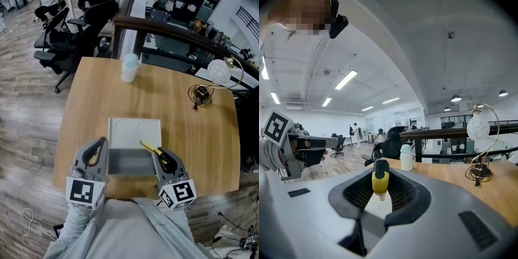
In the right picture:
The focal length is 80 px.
[request] Taking depth into account, what's the distance between the point at (386, 182) and the point at (345, 87)?
Options: 2.19 m | 4.49 m
[reply] 4.49 m
[request] Relative to the camera, is the point at (386, 182) farther off than the point at (345, 116)?
Options: Yes | No
[reply] No
[request] What's the spatial distance between the point at (379, 91) and the utility knife @ (380, 183)?
Options: 7.79 m | 4.91 m
[reply] 4.91 m
[request] distance from the point at (328, 158) to the point at (345, 116)?
Options: 3.40 m | 5.52 m | 2.10 m
[reply] 3.40 m
[request] The utility knife @ (380, 183) — depth?
Options: 0.12 m | 0.08 m
[reply] 0.08 m
[request] Given the point at (381, 103) and the point at (345, 87), return the one closer to the camera.
Options: the point at (381, 103) | the point at (345, 87)
[reply] the point at (345, 87)
